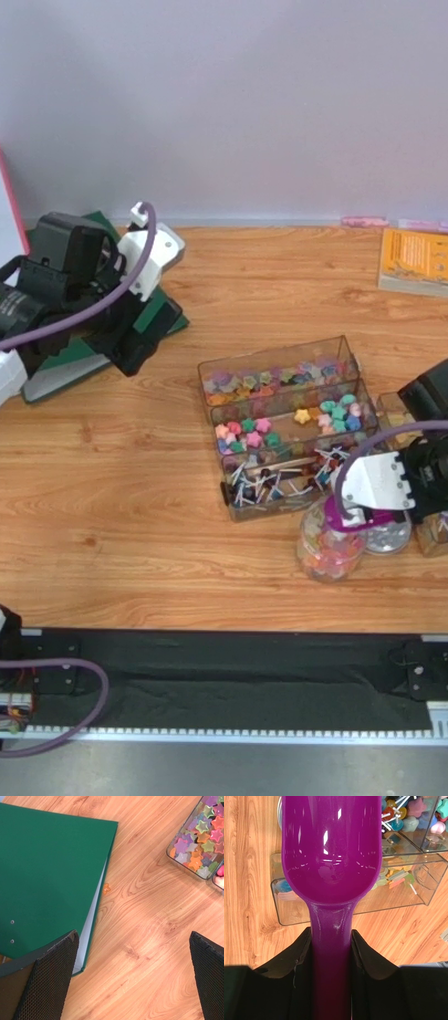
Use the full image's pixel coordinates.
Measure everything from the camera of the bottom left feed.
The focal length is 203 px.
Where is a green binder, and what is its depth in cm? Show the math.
Location: (21, 875)
Edge pixels: (4, 955), (38, 810)
Size in pixels = sqrt((38 - 4)^2 + (955 - 810)^2) = 149 px
True size: about 28.2 cm
Distance = focal length * true size / size in pixels = 203 * 28.2 / 149 = 38.4 cm
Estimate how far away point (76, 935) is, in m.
0.144
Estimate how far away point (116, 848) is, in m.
0.382
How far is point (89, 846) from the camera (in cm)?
36.3
